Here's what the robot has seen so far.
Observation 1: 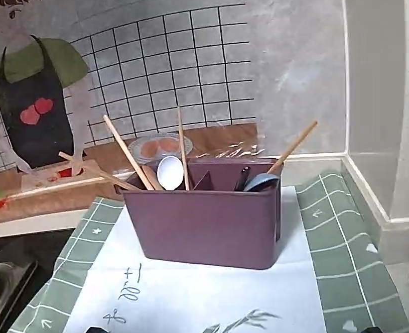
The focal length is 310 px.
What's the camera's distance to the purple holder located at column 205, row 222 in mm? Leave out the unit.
343
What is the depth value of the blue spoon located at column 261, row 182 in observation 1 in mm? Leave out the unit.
310
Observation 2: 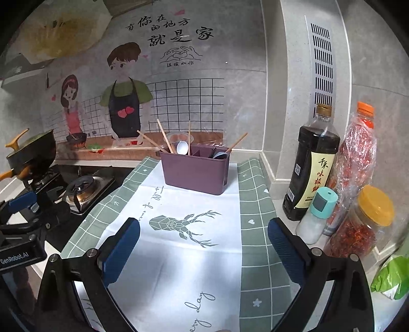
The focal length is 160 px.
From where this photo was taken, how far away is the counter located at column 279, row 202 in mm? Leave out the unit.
387
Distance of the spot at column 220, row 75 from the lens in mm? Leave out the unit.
444
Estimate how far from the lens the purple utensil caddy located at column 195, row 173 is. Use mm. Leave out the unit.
414
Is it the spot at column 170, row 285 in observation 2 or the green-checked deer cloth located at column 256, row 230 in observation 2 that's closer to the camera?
spot at column 170, row 285 in observation 2
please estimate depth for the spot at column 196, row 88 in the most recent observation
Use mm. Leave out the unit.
479
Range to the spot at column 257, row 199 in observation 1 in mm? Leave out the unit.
310
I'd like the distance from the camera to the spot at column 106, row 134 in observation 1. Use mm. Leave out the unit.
526
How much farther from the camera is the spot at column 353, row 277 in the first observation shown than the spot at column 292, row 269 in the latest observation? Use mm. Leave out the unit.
235
